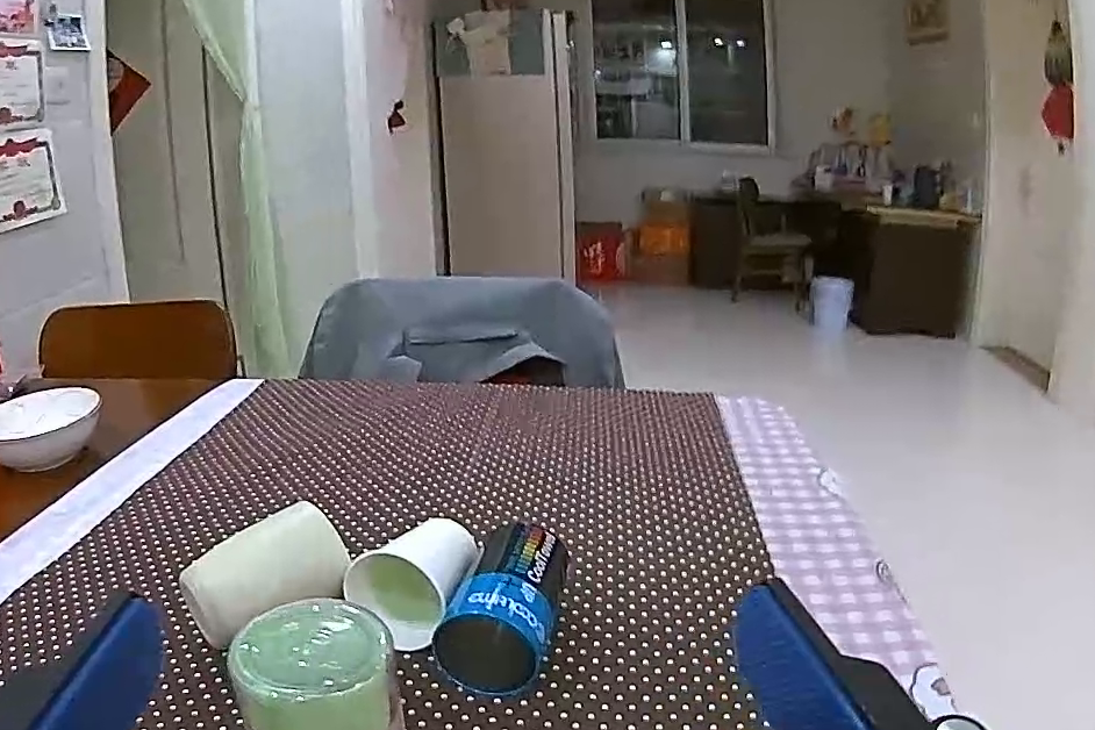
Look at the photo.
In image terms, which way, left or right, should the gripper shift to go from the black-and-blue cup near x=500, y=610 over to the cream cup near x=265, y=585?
left
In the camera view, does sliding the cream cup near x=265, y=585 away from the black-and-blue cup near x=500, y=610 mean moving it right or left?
left
